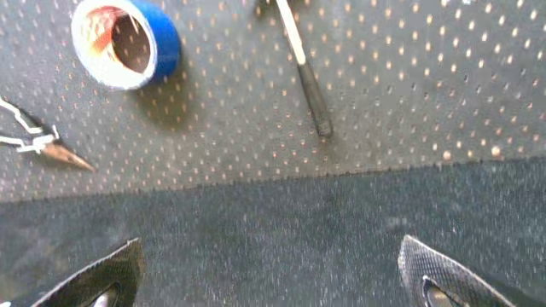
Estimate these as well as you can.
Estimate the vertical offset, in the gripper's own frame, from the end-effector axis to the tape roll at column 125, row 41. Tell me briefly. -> You'd move 38 millimetres up.
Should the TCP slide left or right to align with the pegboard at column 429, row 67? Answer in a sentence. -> The pegboard at column 429, row 67 lies to the gripper's right.
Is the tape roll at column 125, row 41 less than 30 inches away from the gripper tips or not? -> Yep.
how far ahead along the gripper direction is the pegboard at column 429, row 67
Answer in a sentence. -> The forward offset of the pegboard at column 429, row 67 from the gripper's fingertips along the gripper's pointing direction is 228 millimetres.
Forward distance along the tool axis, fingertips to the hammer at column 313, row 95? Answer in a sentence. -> The approach depth from the fingertips to the hammer at column 313, row 95 is about 242 millimetres.
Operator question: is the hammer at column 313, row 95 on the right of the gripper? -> Yep.
